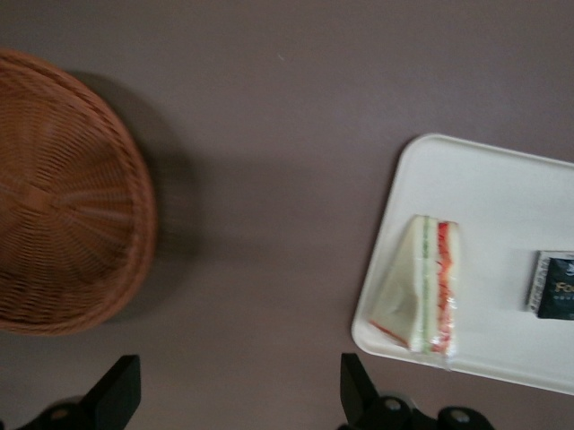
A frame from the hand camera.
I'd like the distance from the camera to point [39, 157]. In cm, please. 37.3 centimetres
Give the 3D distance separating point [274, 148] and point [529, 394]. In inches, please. 17.4 inches
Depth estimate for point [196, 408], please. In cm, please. 46.4 centimetres
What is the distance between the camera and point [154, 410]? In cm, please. 46.7 centimetres
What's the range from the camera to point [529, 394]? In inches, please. 17.3 inches
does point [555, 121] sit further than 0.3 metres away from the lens yes
